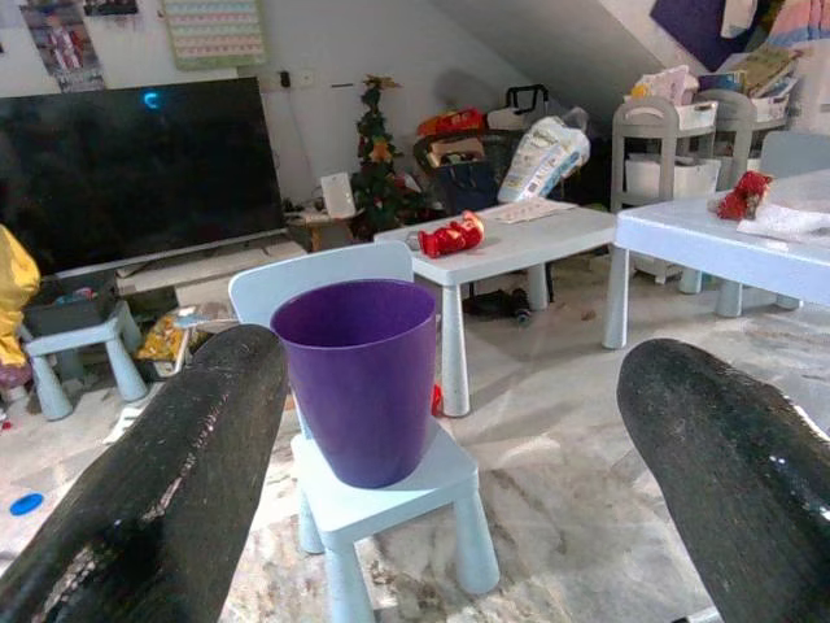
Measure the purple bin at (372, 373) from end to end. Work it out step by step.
True span ~ 35.6 cm
Edges: (342, 284), (407, 474)
Apparent span = sqrt((407 - 342)**2 + (474 - 284)**2) = 201 px
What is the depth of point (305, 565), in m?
1.107
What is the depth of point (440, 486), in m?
0.890
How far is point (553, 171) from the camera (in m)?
2.039
